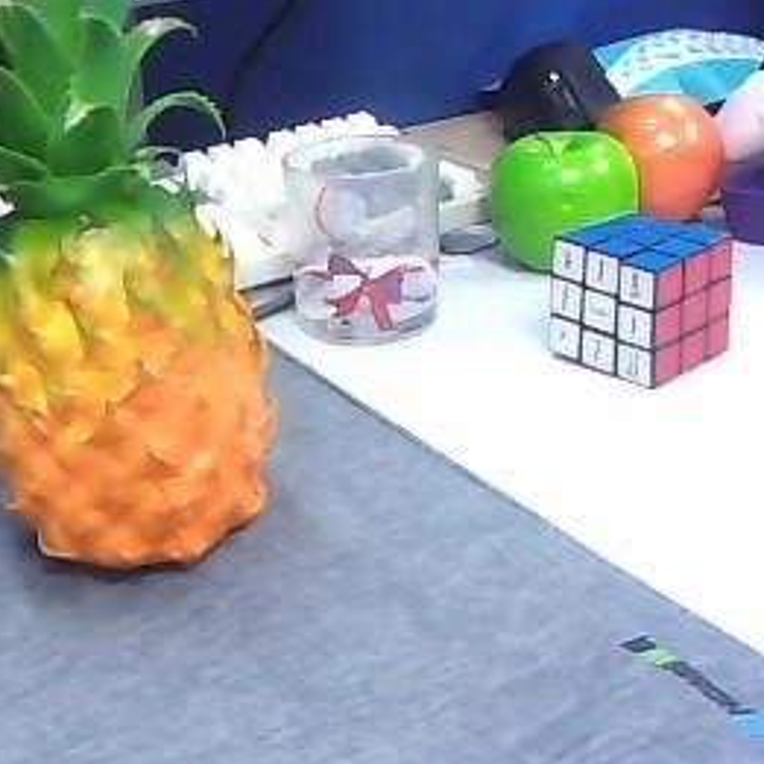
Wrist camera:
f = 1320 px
Q: Is the green apple closer to the right or left edge of the photo?
A: Right.
Q: If the arm reached for the image centre instead of the green apple, which way would it need to shift to reach the green apple, right or left?
A: Right.
